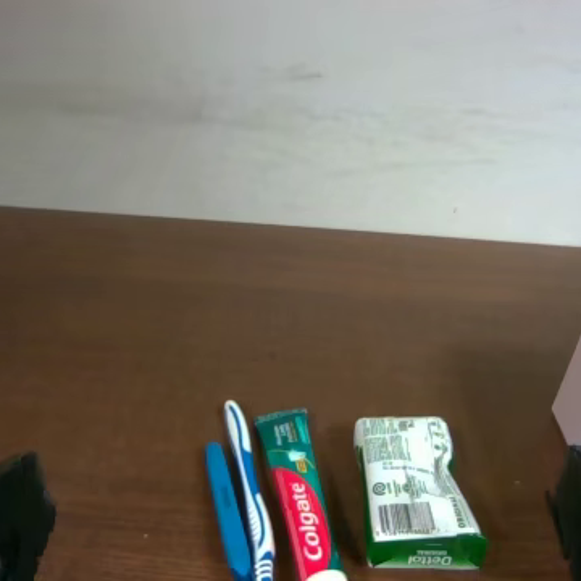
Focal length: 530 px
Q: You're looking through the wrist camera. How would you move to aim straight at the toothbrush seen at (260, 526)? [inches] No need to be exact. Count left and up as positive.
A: (+1, -6)
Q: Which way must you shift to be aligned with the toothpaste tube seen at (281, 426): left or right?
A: left
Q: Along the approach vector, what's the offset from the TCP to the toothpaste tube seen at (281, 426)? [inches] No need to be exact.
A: 7
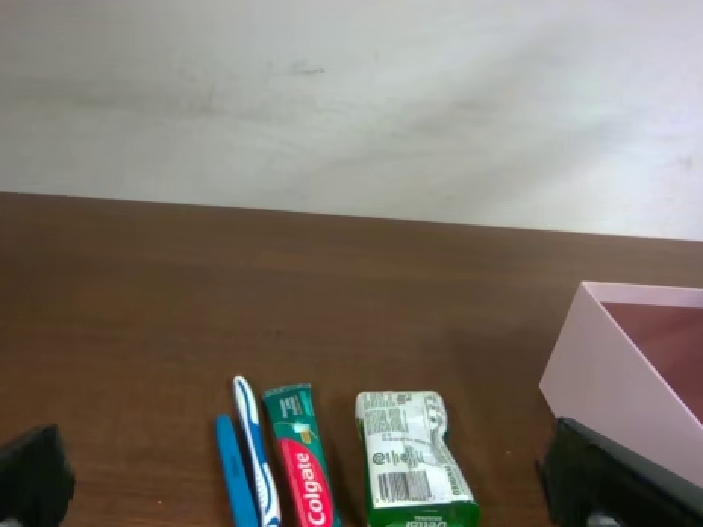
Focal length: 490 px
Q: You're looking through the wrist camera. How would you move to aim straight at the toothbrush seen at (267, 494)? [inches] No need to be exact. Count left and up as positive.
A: (+1, -6)
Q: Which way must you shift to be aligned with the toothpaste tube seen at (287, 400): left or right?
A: left
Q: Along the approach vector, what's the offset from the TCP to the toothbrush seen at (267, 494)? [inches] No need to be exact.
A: 4
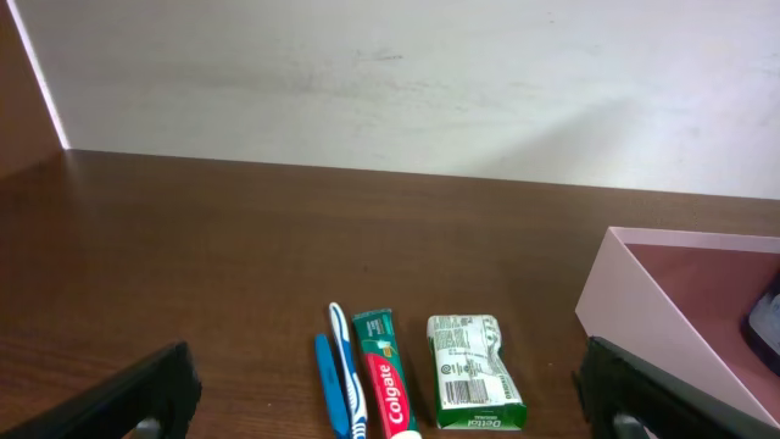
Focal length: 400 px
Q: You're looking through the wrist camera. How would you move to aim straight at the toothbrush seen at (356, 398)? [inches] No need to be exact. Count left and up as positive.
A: (+1, -6)
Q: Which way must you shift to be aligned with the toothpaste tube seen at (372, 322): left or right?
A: left
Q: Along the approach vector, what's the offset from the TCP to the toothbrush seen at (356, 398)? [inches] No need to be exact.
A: 4
